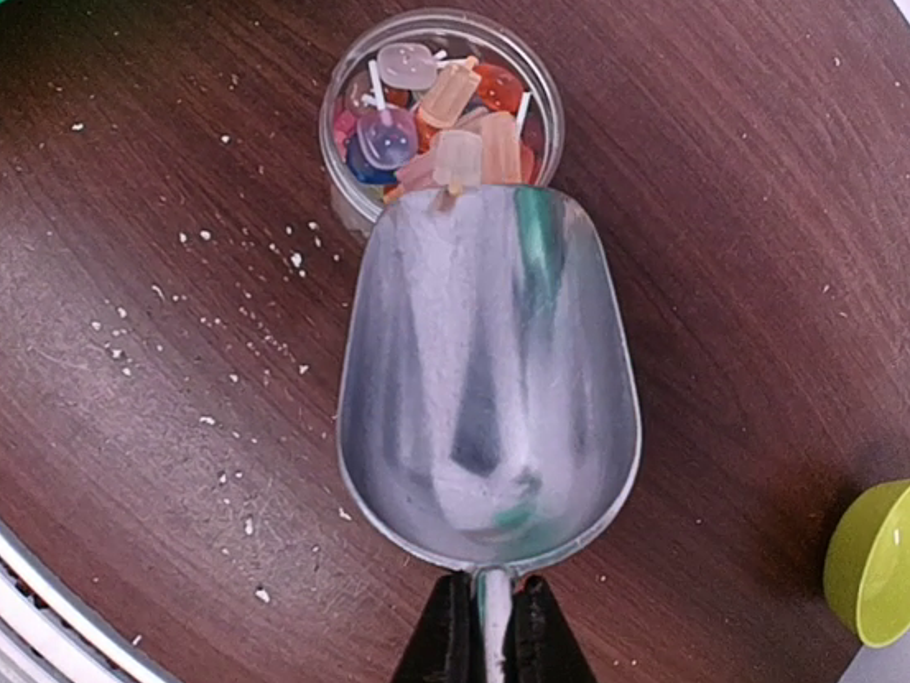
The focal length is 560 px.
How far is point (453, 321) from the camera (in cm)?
10.7
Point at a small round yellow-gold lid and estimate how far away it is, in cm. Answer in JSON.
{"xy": [887, 558], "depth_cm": 29.0}
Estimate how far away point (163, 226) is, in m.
0.204
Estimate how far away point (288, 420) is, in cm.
21.4
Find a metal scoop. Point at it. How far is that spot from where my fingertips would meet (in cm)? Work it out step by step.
Where the fingertips would meet: at (493, 598), depth ≈ 9.2 cm
Metal scoop: at (484, 369), depth ≈ 10.2 cm
Forward = object depth − fingertip depth = 10.2 − 9.2 = 1.0 cm
Right of the fingertips ≈ -0.2 cm
Down from the fingertips ≈ -4.2 cm
Straight-line distance = √(forward² + right² + down²) = √(1.0² + (-0.2)² + (-4.2)²) = 4.3 cm
